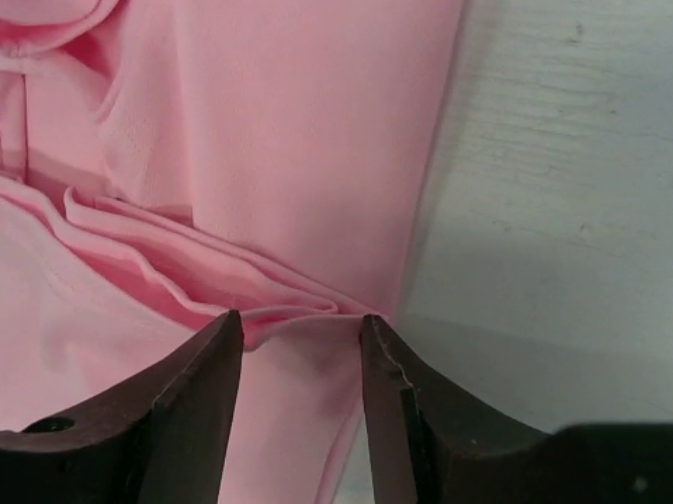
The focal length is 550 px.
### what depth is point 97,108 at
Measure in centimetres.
17.5 centimetres

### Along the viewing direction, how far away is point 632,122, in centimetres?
11.5 centimetres

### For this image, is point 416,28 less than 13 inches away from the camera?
Yes

